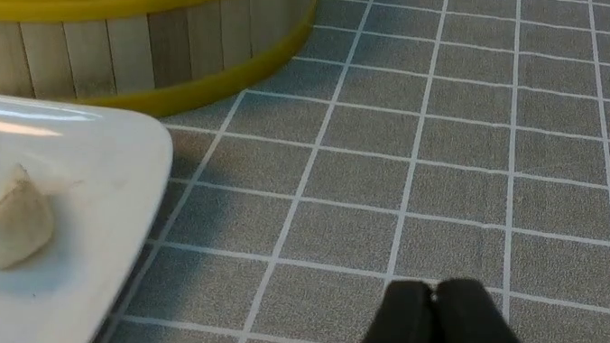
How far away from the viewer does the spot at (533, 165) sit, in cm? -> 38.4 centimeters
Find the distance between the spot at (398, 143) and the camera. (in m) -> 0.399 meters
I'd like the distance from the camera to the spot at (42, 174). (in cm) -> 36.8 centimeters
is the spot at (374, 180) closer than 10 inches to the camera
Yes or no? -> no
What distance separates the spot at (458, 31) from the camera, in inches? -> 19.3 inches
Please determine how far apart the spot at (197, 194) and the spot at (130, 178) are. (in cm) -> 2.9 centimeters
